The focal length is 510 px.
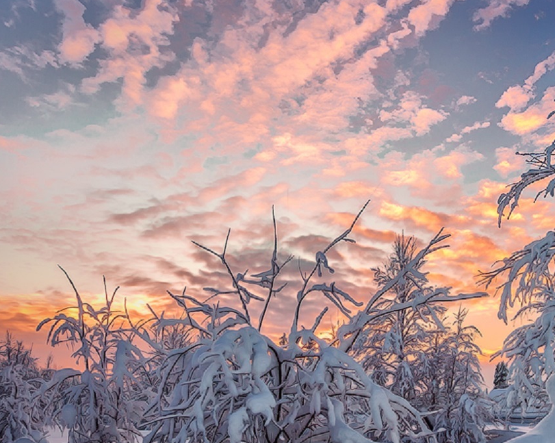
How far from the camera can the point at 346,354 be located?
14.8 feet

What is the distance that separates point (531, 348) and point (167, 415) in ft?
11.6

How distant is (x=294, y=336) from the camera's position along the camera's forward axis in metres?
4.76

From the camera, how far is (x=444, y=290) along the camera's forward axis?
490 centimetres

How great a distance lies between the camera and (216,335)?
203 inches

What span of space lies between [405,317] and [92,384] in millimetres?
8479

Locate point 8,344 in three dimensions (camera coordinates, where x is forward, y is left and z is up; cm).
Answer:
(3157, 1447, -721)

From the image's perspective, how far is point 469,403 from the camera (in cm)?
1209

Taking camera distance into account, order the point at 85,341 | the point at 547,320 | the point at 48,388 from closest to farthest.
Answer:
the point at 547,320, the point at 48,388, the point at 85,341

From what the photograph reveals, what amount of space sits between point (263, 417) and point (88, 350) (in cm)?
485

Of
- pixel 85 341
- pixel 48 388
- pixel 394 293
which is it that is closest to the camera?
pixel 394 293

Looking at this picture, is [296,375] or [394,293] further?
[394,293]

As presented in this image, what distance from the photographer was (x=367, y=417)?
510 cm

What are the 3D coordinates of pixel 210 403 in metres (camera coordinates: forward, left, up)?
(4.81, 0.57, -1.71)

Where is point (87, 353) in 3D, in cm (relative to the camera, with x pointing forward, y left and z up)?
(861, 285, -215)

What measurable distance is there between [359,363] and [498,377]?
2552 cm

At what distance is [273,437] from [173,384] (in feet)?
5.23

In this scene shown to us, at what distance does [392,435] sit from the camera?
426 centimetres

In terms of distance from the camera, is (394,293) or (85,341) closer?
(394,293)

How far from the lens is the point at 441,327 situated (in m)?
4.88

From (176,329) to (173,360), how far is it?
122cm

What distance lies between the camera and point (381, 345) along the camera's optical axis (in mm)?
11205
